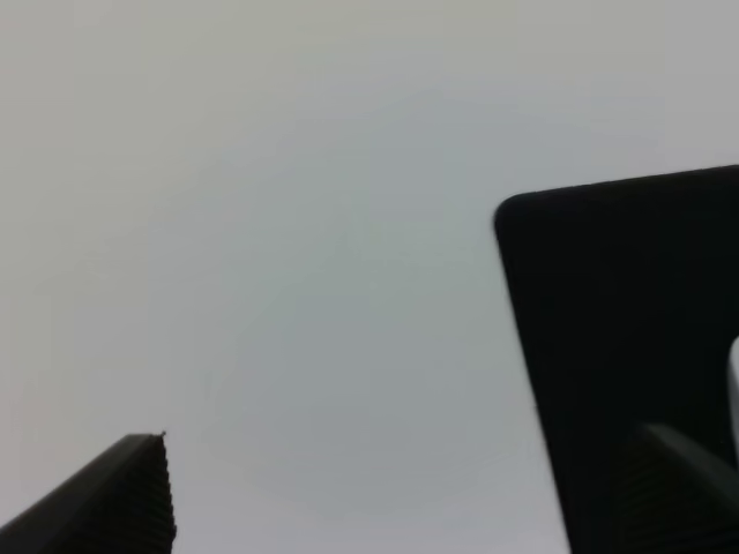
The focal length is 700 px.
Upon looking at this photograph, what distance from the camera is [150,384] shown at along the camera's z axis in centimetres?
34.5

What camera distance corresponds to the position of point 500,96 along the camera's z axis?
0.387 meters

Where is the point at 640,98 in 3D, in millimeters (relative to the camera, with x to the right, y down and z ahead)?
(149, -96, 389)

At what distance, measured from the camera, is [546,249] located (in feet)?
1.196

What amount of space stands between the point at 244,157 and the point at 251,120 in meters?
0.022

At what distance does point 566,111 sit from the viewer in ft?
1.265

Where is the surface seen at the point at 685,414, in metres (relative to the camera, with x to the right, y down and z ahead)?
(0.154, 0.069, 0.346)

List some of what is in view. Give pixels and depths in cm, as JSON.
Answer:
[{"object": "mouse", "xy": [732, 380], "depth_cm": 34.8}]

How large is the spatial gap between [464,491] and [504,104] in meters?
0.204

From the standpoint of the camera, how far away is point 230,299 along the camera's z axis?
1.169ft

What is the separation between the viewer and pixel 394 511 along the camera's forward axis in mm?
335

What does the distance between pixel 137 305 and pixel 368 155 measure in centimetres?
14.2

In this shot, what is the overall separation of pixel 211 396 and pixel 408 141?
0.168 m

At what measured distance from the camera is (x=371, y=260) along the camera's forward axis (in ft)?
1.190

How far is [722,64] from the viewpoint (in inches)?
15.55
